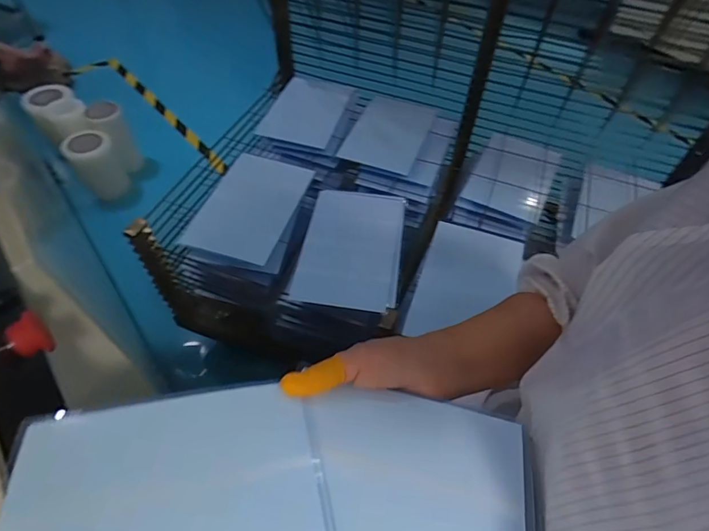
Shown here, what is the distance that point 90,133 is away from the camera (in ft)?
4.902

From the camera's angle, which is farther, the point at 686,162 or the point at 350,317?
the point at 686,162

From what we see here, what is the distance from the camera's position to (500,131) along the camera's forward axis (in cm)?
108.3

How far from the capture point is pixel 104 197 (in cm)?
157.1

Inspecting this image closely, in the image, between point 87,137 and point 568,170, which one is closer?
point 568,170

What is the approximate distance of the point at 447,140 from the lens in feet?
3.480

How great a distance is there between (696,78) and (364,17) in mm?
728

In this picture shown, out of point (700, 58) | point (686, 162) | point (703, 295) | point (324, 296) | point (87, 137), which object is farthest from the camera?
point (87, 137)

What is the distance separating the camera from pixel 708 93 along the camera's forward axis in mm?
881

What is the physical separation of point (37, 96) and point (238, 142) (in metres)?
1.157

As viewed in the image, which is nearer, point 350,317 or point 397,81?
point 350,317

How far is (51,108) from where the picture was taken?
5.304 feet

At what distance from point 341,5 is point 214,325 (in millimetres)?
820

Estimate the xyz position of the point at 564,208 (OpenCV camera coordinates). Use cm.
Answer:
(50.7, -13.7, 101.0)

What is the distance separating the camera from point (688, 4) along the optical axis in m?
0.694

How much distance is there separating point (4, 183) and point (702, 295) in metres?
1.596

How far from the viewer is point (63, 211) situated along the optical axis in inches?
53.24

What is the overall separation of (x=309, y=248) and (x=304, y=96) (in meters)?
0.518

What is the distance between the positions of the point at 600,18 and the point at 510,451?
3.114 ft

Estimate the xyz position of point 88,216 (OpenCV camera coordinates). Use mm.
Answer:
(-884, -162, 1473)

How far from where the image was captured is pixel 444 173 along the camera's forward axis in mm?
979

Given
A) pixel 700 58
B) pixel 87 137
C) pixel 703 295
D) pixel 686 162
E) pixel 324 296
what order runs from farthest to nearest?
pixel 87 137 > pixel 686 162 > pixel 700 58 > pixel 324 296 > pixel 703 295

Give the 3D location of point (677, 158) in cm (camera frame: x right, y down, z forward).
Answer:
(78.0, -25.9, 100.1)
